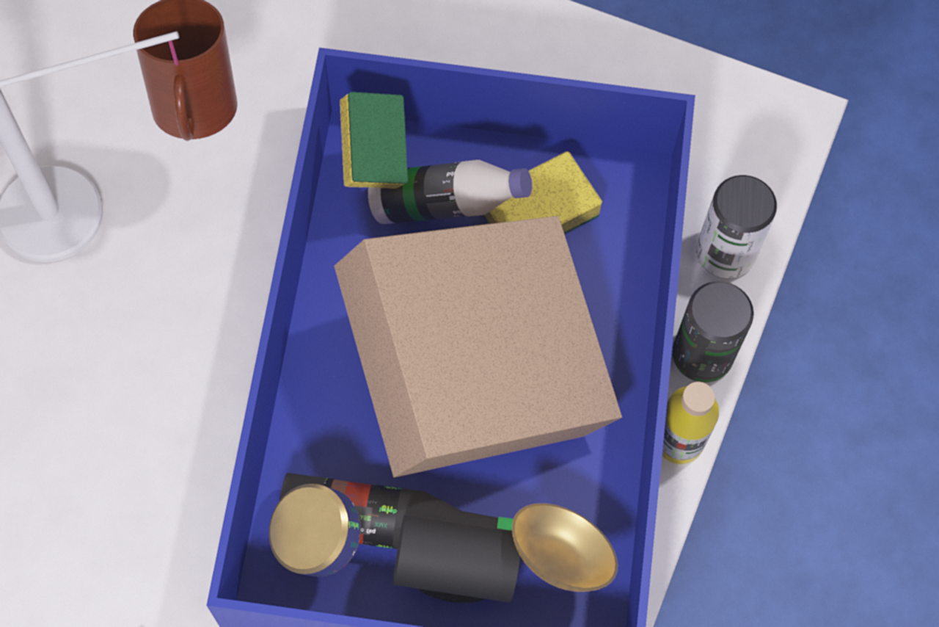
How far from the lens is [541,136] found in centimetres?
177.7

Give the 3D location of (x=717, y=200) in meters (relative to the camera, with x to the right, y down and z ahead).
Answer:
(0.253, -0.115, 1.620)

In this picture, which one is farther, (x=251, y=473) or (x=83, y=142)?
(x=83, y=142)

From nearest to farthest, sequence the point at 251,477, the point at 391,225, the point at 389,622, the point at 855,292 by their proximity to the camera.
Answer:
the point at 389,622
the point at 251,477
the point at 391,225
the point at 855,292

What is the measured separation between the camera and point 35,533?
5.242 feet

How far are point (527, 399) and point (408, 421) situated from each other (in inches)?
4.95

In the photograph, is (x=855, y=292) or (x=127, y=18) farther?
(x=855, y=292)

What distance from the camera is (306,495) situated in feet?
4.953

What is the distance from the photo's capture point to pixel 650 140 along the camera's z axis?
1.753 m

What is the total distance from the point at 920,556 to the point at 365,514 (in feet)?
3.345

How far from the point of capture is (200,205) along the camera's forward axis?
1.743 meters

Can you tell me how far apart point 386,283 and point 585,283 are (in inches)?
11.40

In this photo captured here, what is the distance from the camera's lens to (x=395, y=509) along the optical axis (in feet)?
5.082

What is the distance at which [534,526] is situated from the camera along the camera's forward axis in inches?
59.95

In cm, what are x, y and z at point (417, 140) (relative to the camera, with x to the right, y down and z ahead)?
(-5.8, -19.3, 177.5)

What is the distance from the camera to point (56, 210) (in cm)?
171.3

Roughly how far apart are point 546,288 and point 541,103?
0.234m

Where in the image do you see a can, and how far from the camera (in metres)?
(712, 331), 1.563 metres
